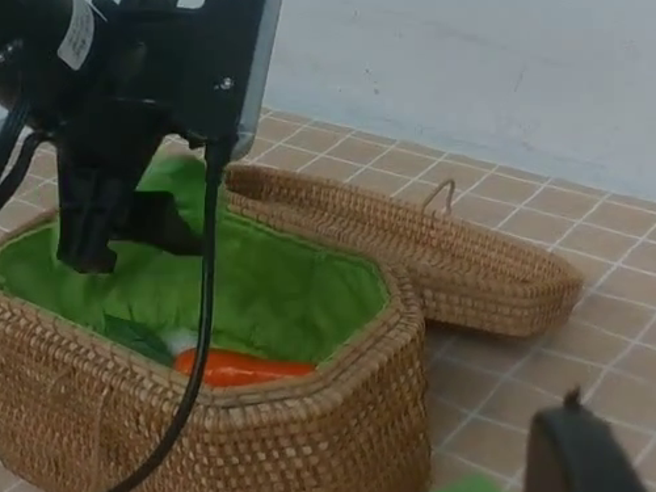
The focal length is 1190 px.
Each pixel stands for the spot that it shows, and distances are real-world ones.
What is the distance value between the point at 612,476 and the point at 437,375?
717 mm

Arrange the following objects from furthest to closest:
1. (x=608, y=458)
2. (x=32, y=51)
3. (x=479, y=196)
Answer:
(x=479, y=196) > (x=32, y=51) > (x=608, y=458)

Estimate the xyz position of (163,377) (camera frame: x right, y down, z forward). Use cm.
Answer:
(-8.6, 6.9, 61.8)

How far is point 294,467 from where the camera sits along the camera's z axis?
0.606m

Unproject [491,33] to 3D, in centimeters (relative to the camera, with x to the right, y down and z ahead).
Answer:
(13.2, -17.4, 99.2)

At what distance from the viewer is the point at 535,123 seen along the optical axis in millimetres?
1013

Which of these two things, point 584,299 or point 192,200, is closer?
point 192,200

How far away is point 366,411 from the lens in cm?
61.6

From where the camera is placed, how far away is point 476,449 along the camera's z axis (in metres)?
0.743

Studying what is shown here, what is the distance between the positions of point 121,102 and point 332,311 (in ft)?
0.799

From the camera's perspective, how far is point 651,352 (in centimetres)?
80.8

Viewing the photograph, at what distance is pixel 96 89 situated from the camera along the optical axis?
51.5 centimetres

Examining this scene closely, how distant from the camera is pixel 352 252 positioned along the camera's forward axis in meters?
0.703

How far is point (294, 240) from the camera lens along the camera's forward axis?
72.1cm

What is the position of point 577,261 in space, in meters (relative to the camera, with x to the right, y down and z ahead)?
(0.183, 0.011, 0.912)

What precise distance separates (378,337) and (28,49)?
25.2 centimetres

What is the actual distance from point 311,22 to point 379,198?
0.924 feet

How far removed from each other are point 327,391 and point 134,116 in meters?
0.172

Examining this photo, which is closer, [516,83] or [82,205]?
[82,205]

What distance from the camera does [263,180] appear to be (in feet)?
2.810

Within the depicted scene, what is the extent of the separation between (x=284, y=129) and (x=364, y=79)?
10.9cm

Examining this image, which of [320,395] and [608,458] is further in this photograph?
[320,395]

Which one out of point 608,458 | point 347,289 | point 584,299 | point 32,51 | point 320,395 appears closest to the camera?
point 608,458
